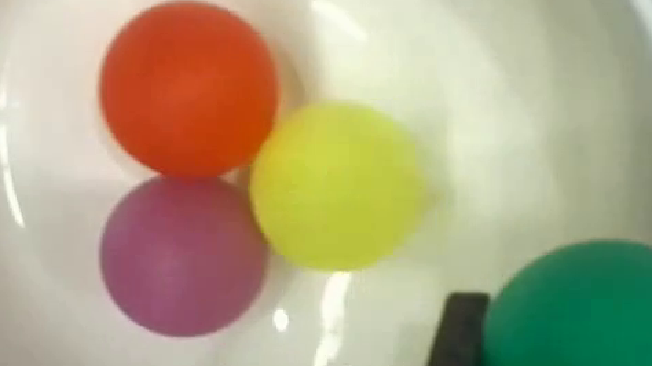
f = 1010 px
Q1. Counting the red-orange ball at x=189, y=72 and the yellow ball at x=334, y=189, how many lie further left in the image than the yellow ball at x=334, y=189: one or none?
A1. One

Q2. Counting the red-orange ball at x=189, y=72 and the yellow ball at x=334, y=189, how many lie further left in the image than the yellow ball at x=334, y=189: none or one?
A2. One

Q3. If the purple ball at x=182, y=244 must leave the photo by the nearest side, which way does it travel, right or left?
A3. Left

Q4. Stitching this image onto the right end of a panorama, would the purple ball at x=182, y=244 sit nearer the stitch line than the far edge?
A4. Yes

